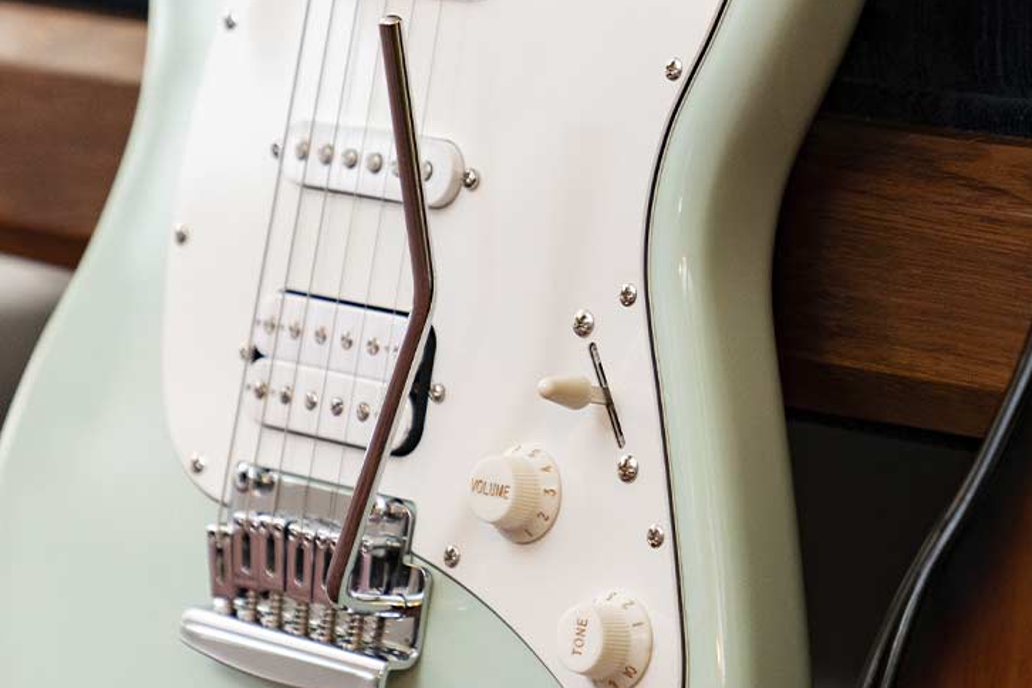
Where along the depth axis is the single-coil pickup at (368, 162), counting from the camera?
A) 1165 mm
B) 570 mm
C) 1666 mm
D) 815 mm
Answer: D
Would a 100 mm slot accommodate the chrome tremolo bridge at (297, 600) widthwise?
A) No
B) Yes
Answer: B
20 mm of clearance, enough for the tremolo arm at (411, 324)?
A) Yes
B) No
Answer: A
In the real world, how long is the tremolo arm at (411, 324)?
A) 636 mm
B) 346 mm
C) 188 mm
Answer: C
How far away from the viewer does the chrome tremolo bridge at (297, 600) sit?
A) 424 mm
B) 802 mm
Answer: B
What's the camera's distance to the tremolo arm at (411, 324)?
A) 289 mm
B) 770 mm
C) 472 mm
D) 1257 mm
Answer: B
